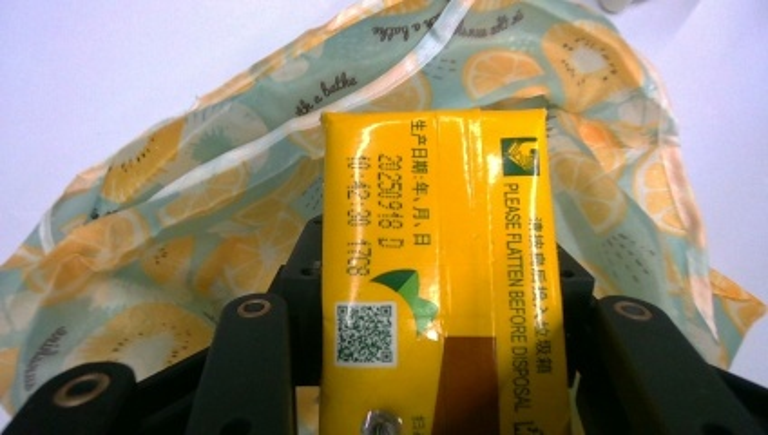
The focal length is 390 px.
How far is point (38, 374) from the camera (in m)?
0.123
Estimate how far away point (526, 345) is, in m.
0.069
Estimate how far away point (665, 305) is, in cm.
12.0
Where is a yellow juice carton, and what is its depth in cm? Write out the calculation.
Position in the image: (444, 336)
Opposite edges: (323, 272), (556, 272)
Size in the image = 556 - 323 = 233 px
Physical size ~ 4.3 cm
Depth = focal length * physical size / size in the image = 390 * 4.3 / 233 = 7.2 cm
